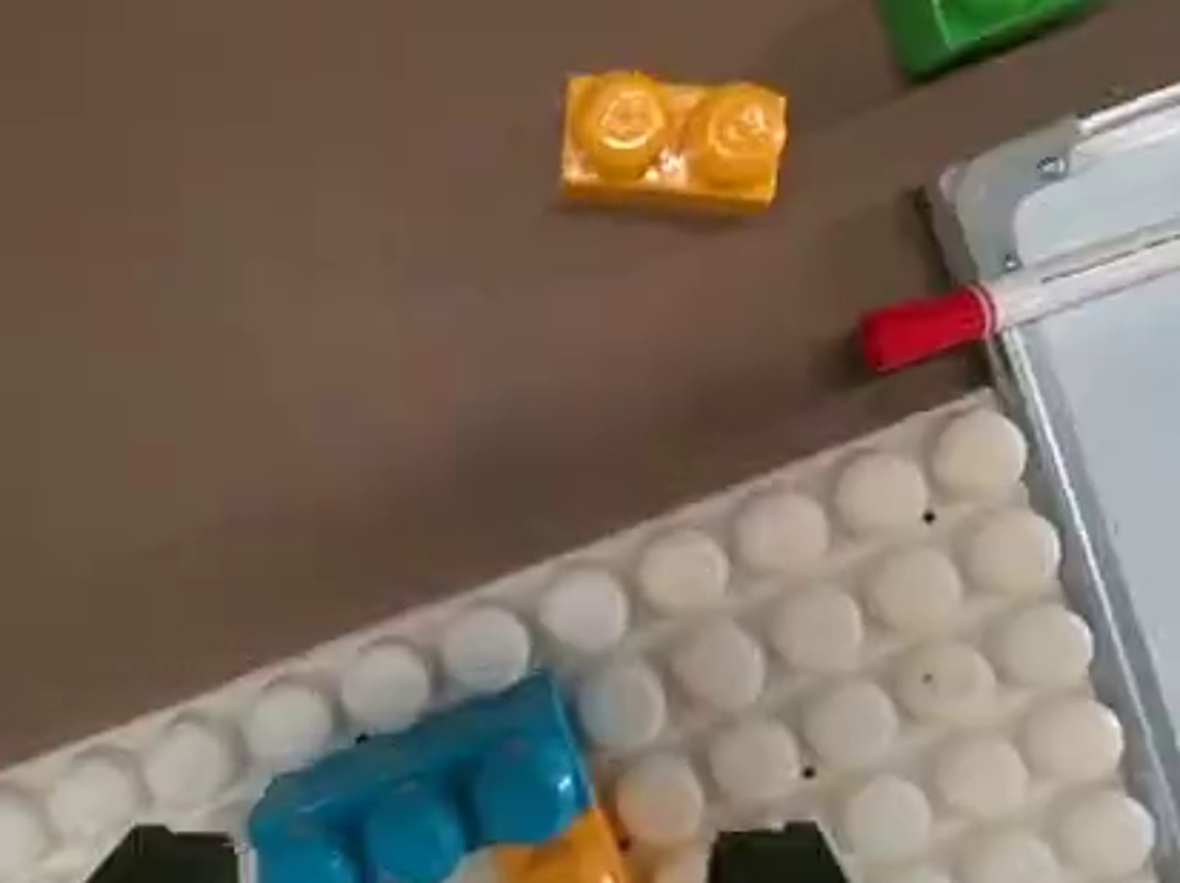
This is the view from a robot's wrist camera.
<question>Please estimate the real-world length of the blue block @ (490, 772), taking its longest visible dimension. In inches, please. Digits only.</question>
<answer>3.6</answer>
